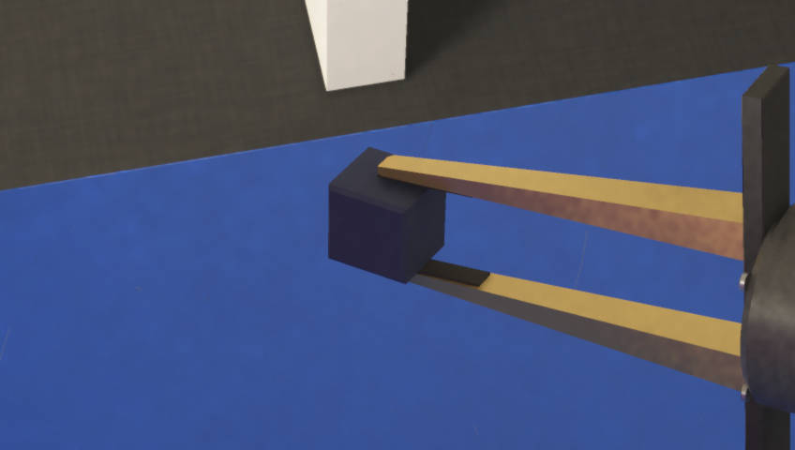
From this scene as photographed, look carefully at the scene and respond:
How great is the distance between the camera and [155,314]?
34.25 inches

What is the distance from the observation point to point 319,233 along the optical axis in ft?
2.911

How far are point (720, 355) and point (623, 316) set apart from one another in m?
0.031

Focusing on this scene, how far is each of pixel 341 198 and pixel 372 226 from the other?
12mm

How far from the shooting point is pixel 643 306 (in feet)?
2.415

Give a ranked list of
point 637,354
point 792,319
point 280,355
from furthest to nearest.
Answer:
1. point 280,355
2. point 637,354
3. point 792,319

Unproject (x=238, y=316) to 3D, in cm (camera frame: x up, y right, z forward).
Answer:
(-3.0, -5.2, 87.0)

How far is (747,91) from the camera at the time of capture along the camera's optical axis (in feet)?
2.200

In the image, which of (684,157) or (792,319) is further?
(684,157)

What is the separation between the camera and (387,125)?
78.47 inches

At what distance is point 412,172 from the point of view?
0.742 m

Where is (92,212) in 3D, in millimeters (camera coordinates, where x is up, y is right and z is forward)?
(4, -101, 890)

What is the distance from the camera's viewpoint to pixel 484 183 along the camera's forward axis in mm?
730

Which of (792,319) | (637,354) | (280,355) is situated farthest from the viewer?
(280,355)

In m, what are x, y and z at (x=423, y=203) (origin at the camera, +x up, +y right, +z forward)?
(0.006, 0.007, 0.748)

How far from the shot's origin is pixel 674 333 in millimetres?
723

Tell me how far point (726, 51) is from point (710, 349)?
1340 mm

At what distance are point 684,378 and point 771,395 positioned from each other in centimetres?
17.2

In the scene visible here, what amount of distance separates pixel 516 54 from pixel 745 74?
3.633 feet

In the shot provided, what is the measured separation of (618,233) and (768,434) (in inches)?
7.07

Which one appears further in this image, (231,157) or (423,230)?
(231,157)

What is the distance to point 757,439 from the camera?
2.364 feet

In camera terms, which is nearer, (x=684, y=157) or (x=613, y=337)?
(x=613, y=337)
